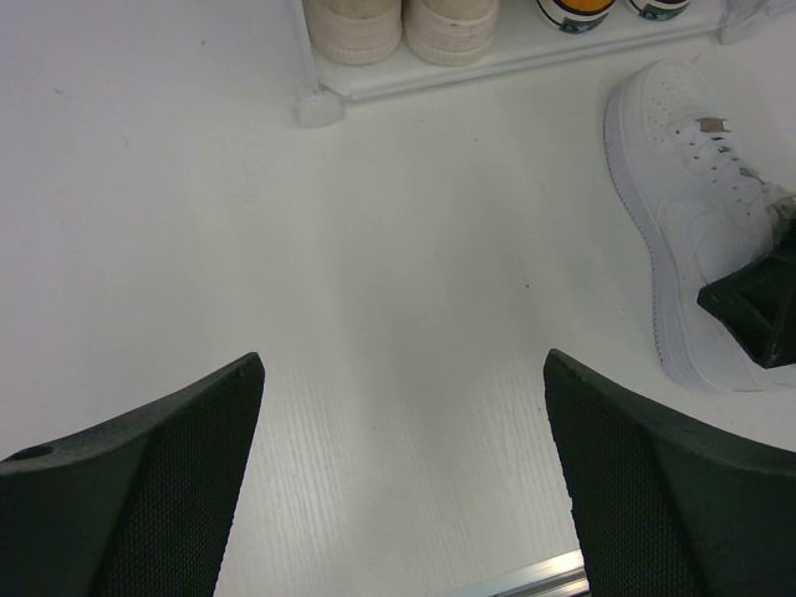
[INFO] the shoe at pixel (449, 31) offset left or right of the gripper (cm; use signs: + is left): -3.9
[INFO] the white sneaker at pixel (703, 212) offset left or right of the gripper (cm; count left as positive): -21.1
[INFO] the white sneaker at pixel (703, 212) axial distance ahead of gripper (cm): 18.2
